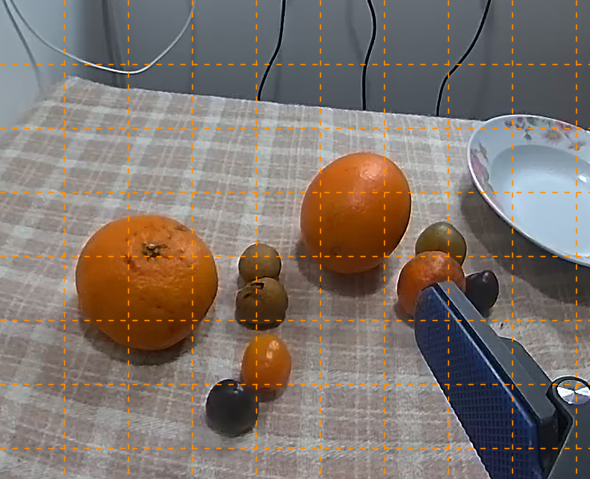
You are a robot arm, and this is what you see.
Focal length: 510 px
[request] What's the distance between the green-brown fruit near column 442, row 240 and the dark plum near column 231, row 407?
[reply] 6.3 inches.
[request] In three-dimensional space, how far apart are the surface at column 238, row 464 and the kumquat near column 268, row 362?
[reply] 2.0 inches.
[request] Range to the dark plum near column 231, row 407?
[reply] 8.7 inches.
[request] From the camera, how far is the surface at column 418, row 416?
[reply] 9.6 inches.
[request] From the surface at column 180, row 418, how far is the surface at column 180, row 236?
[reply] 3.6 inches.
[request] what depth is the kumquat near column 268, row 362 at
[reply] 9.4 inches.
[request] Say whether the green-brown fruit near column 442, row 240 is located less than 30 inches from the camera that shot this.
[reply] Yes.
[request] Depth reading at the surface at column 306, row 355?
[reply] 10.4 inches.
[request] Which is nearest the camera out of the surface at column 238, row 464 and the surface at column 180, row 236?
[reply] The surface at column 238, row 464.
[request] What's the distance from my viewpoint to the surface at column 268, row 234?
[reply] 13.0 inches.
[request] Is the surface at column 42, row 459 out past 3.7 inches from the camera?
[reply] Yes.
